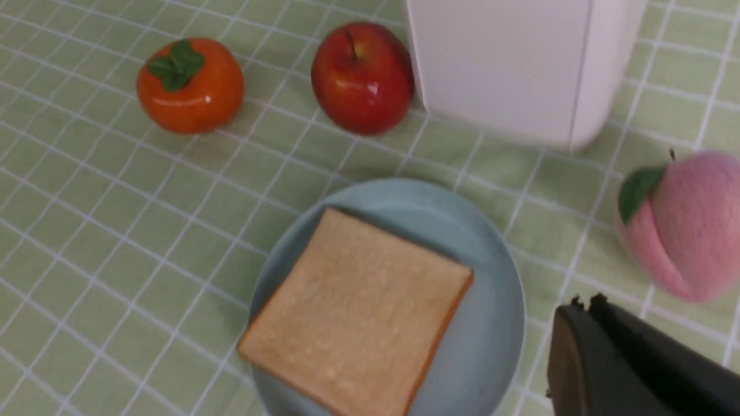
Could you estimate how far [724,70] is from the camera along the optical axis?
1.285 ft

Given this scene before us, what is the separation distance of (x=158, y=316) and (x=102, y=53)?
333 millimetres

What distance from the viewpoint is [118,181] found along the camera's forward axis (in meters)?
0.481

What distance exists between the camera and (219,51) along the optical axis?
44.9 cm

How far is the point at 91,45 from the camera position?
586 millimetres

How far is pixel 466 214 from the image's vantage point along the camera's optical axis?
1.214 ft

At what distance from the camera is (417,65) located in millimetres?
351

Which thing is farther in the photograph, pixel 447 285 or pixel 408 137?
pixel 408 137

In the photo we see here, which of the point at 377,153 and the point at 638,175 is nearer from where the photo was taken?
the point at 638,175

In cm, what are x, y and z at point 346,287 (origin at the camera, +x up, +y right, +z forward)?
(-4.6, -2.3, 34.0)

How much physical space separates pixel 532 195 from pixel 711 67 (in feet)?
0.552

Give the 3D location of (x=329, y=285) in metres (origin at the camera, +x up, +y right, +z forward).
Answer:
(-0.045, -0.034, 0.343)

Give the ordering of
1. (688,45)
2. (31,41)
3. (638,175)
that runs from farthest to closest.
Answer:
(31,41) > (688,45) > (638,175)

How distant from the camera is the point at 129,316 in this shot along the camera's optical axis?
413 millimetres

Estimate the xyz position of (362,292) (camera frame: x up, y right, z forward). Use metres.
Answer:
(-0.048, -0.012, 0.336)

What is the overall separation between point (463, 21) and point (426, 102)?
86 mm

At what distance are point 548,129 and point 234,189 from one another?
10.10 inches

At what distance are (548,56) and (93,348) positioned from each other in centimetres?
38.8

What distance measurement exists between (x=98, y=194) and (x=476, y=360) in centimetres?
36.7

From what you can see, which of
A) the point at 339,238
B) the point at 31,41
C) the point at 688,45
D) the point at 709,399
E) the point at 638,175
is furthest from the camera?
the point at 31,41

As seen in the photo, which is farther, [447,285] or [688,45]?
[688,45]

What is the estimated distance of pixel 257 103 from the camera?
48.5 cm

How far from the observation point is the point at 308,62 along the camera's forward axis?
0.491 m
